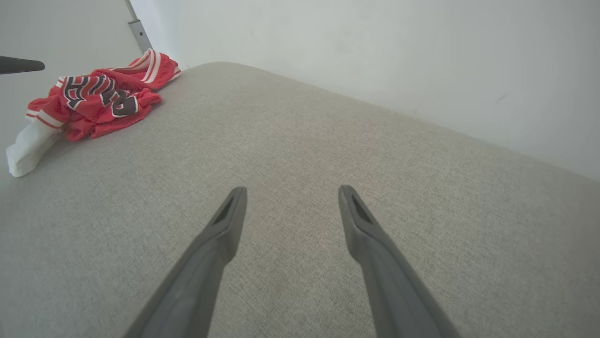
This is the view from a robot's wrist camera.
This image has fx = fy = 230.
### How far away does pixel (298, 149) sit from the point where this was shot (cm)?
26.0

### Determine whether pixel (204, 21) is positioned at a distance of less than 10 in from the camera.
no

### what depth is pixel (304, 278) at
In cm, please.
16.6

